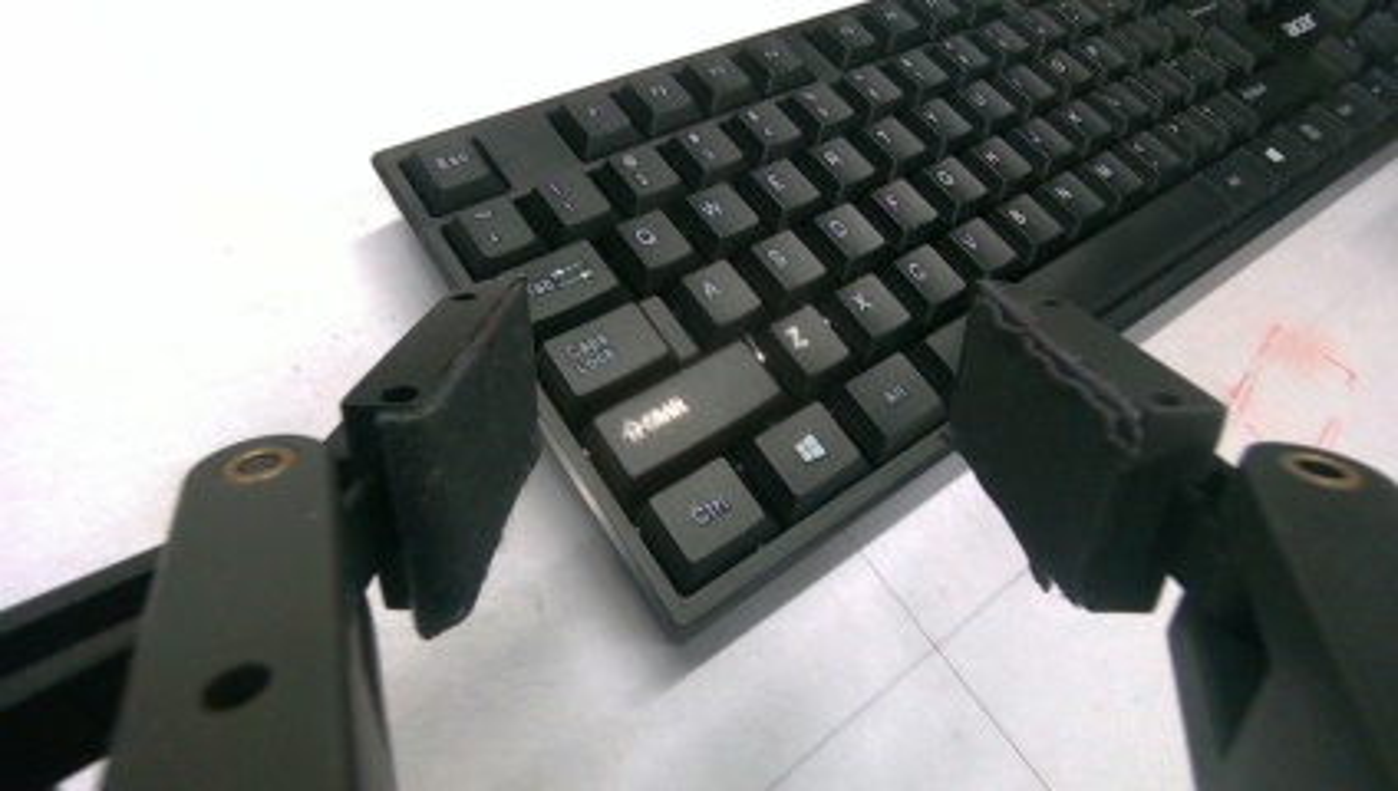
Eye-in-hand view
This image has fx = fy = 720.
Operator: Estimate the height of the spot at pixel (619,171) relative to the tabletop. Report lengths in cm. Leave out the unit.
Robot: 2.1
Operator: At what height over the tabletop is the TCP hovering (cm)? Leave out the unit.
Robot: 5.0
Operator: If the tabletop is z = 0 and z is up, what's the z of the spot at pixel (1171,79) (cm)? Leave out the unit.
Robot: 2.0
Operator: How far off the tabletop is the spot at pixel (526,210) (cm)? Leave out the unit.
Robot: 1.6
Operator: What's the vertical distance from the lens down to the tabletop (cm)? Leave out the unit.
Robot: 13.8
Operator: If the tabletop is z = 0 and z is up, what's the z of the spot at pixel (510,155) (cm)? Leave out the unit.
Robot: 1.8
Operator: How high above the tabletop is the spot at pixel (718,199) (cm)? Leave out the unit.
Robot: 2.0
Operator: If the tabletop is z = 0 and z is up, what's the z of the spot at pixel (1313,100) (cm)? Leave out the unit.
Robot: 1.6
